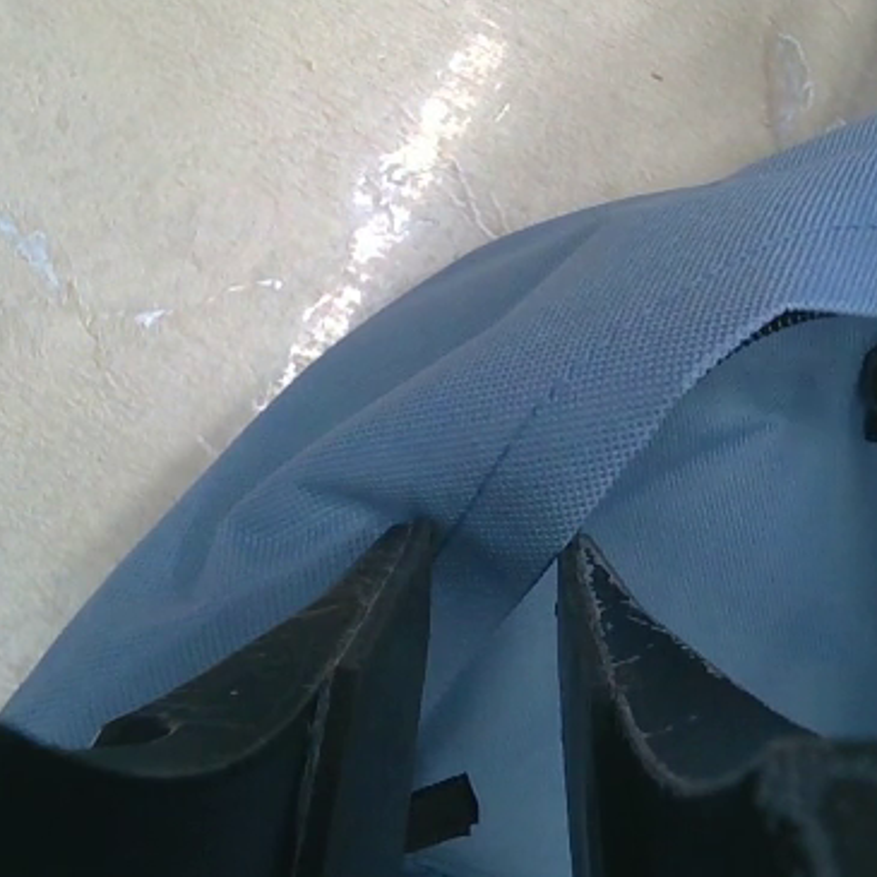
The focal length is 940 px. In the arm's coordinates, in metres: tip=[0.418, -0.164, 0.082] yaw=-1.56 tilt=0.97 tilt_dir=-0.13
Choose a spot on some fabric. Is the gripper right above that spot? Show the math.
Fabric: at (563, 388)
Where the gripper would land: (492, 556)
Gap right in the image ≈ 0.007 m
Gap up in the image ≈ 0.024 m
Image right, in the arm's axes = (cos(yaw), sin(yaw)) = (cos(-1.56), sin(-1.56)) = (0.011, -1.000)
Image up, in the arm's axes = (-sin(yaw), cos(yaw)) = (1.000, 0.011)
Move = gap right × image right + gap up × image up = 0.007 × (0.011, -1.000) + 0.024 × (1.000, 0.011) = (0.024, -0.007) m
Target = tip + move = (0.418, -0.164) + (0.024, -0.007) = (0.442, -0.171) m
Distance to move = √(0.024² + (-0.007)²) = 0.025 m
Lined up (within 0.02 m)? 0.025 ≥ 0.02, so no
